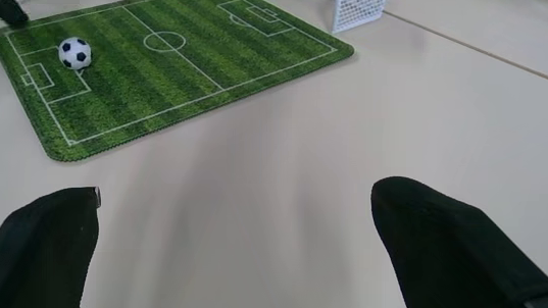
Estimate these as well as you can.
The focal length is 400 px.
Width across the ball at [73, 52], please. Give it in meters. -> I'd estimate 0.023 m.
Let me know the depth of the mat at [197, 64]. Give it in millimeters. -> About 291 mm from the camera.
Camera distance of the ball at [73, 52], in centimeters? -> The ball at [73, 52] sits about 28.4 cm away.
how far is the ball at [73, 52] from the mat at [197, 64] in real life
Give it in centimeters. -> ~8.8 cm
